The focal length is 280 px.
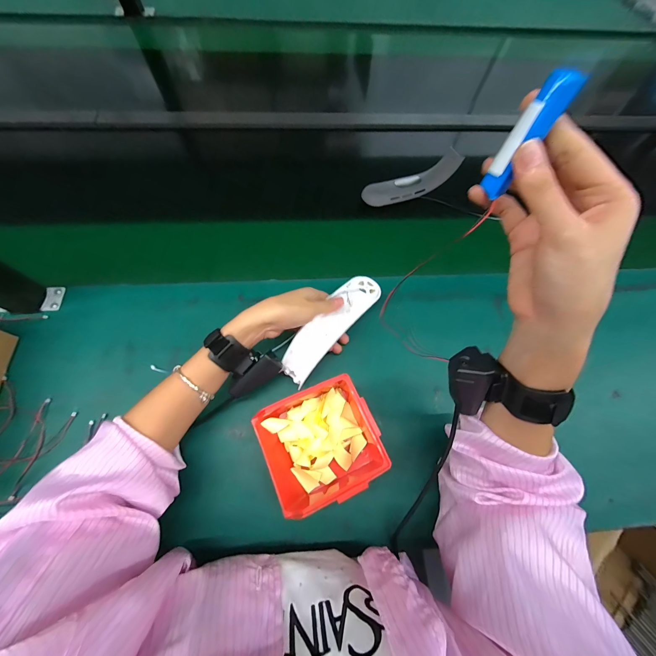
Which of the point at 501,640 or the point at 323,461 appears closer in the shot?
the point at 501,640

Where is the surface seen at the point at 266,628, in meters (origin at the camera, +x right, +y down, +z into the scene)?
(-0.045, 0.220, 0.202)

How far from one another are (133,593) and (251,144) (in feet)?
3.900

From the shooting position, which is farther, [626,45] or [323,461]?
[626,45]

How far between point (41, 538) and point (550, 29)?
1.799 meters

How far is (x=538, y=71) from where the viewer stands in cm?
112.2

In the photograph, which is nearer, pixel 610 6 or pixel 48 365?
pixel 48 365

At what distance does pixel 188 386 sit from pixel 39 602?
174 millimetres

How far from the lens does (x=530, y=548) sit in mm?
228

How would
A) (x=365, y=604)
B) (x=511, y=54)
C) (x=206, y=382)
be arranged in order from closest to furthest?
(x=365, y=604)
(x=206, y=382)
(x=511, y=54)

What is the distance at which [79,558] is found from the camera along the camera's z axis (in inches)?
7.98

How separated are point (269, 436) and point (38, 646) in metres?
0.233

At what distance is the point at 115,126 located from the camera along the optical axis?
63.2 cm

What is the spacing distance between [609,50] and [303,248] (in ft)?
4.533

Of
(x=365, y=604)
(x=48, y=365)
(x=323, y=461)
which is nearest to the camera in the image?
(x=365, y=604)

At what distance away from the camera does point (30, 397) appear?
380 mm

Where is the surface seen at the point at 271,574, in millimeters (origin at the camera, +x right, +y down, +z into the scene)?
(-50, 218, 245)

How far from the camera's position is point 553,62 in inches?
42.44

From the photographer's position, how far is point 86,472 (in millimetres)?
250

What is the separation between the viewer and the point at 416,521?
348 mm

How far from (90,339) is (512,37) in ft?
5.606

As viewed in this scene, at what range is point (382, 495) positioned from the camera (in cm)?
37.4

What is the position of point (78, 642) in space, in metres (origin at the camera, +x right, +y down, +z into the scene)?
(-0.139, 0.175, 0.155)
